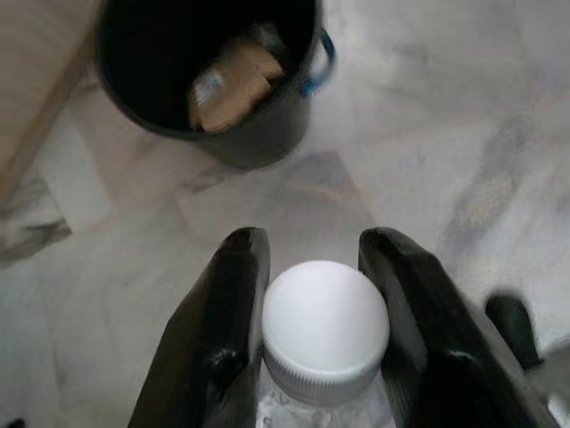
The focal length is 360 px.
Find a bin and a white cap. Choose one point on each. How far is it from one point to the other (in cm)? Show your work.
Bin: pixel (204, 81), depth ≈ 62.3 cm
White cap: pixel (326, 325), depth ≈ 7.1 cm
Gap across the image ≈ 29.3 cm
Depth gap = 62.3 - 7.1 = 55.2 cm
Straight-line distance = √(gap across the image² + depth gap²) = √(29.3² + 55.2²) = 62.5 cm
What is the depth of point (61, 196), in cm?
80.3
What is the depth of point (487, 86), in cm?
67.6
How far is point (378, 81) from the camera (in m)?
0.700
